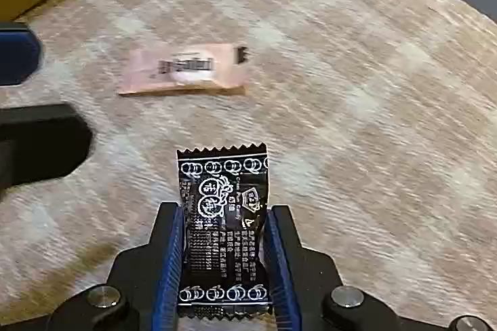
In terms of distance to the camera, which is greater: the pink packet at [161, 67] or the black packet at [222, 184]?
the pink packet
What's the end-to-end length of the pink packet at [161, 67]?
~4.8 centimeters
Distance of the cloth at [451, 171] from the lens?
~13.3 centimeters
